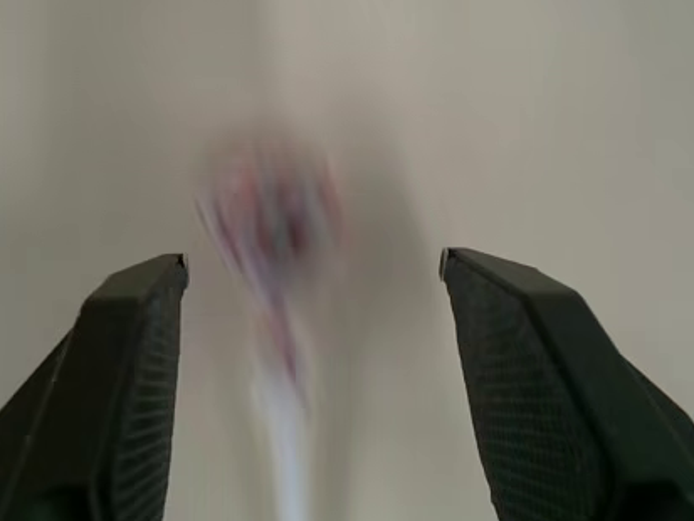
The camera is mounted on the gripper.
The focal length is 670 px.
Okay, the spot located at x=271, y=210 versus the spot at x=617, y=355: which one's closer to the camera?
the spot at x=617, y=355
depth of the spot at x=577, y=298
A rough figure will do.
8 cm
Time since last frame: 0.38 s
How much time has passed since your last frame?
It has been 0.38 s since my last frame.
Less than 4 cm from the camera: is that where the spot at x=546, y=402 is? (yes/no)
no
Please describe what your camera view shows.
Two dark, ridged gripper fingers are spread apart over a pale surface, with a blurry object between them that has a reddish, mottled rounded end and a thin whitish stick-like part.
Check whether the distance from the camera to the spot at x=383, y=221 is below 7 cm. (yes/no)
no
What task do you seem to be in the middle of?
Possibly reaching to grasp an object
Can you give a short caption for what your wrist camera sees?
Open gripper above a blurry reddish object
